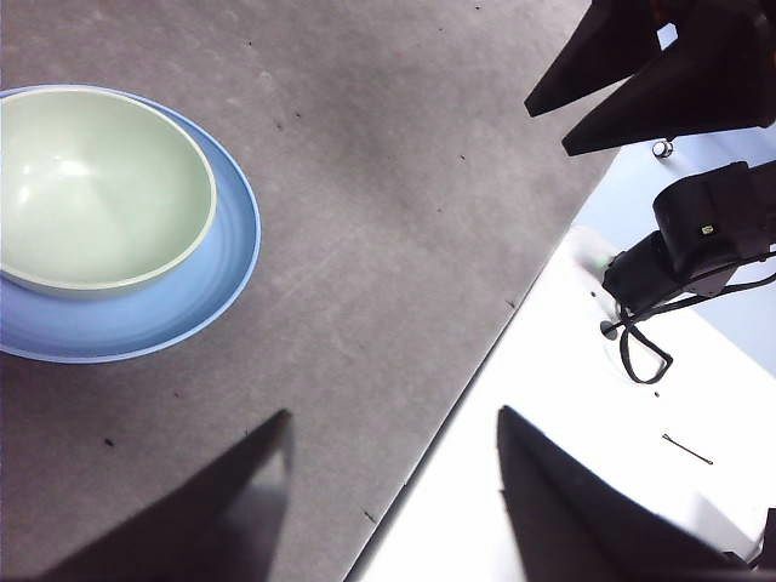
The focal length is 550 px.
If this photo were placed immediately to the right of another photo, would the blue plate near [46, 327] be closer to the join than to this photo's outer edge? Yes
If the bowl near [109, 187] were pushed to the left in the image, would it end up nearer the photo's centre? No
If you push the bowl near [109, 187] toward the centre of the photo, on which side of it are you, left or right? Left
